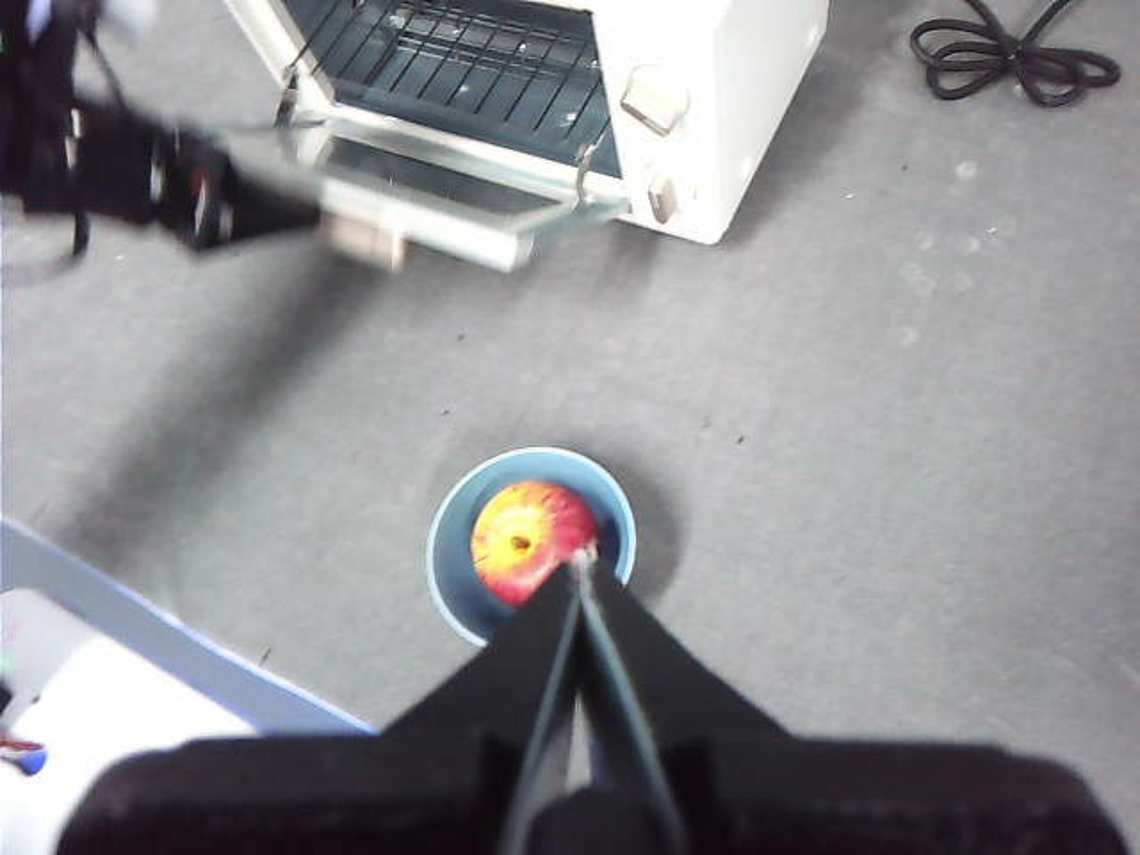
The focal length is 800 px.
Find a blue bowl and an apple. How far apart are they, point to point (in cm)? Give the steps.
Blue bowl: at (469, 606), depth: about 46.1 cm
Apple: at (531, 526), depth: about 45.4 cm
Gap in the image plane: about 5.9 cm
Depth gap = 46.1 - 45.4 = 0.7 cm
Straight-line distance = sqrt(gap in the image plane^2 + depth gap^2) = sqrt(5.9^2 + 0.7^2) = 5.9 cm
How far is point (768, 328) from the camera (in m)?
0.547
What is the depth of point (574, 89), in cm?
59.8
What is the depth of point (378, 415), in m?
0.573
